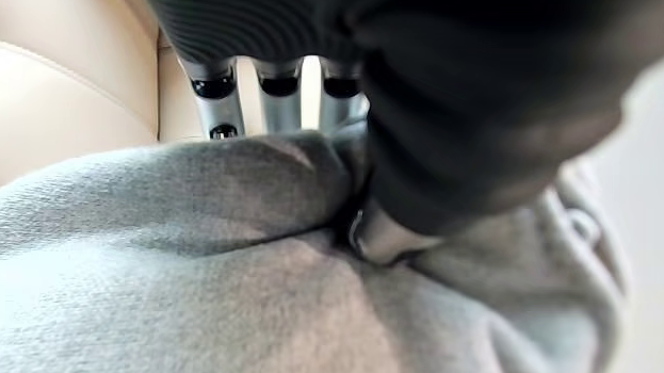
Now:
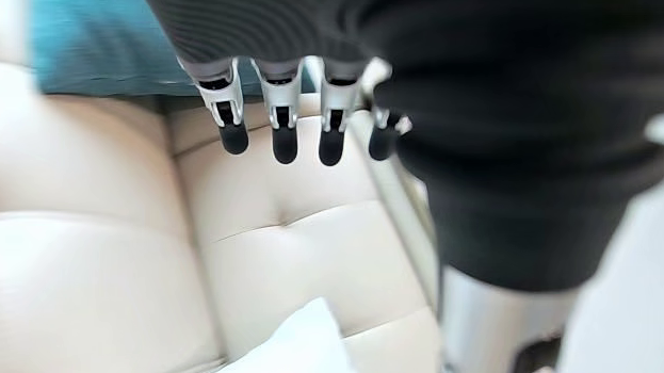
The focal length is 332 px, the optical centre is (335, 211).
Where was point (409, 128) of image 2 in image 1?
on the gripper
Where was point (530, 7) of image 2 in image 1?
on the gripper
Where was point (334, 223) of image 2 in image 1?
hidden
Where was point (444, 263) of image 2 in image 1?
on the gripper
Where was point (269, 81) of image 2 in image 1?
on the gripper
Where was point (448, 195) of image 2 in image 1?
on the gripper
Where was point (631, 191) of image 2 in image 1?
on the gripper
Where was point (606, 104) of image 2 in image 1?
on the gripper
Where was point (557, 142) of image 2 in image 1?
on the gripper
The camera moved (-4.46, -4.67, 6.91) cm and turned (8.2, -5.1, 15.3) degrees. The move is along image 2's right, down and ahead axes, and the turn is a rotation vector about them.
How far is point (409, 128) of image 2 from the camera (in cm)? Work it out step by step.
Match in image 1: it moves with the camera, so can't triangulate
Estimated depth ≈ 6.7 cm
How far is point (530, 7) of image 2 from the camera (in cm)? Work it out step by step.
Match in image 1: it moves with the camera, so can't triangulate
Estimated depth ≈ 4.1 cm
